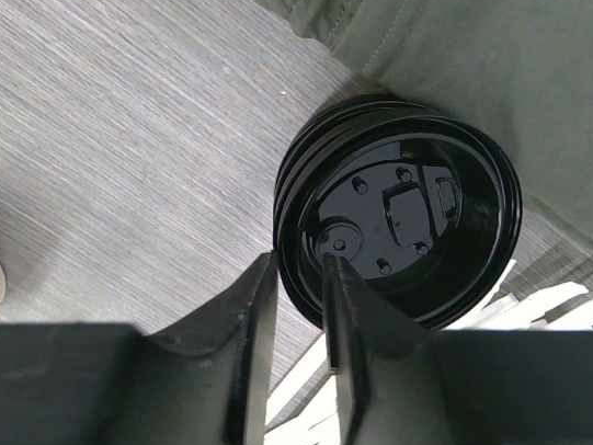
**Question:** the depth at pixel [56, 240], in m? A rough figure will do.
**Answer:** Looks like 0.26 meters.

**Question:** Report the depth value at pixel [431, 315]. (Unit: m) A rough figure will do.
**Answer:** The depth is 0.17 meters.

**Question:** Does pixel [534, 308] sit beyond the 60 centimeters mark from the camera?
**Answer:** No.

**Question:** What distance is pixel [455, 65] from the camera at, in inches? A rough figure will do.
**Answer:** Somewhere near 6 inches.

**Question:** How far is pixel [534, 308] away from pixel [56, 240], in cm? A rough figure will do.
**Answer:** It's about 28 centimeters.

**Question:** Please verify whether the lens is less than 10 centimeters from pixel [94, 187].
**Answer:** No.

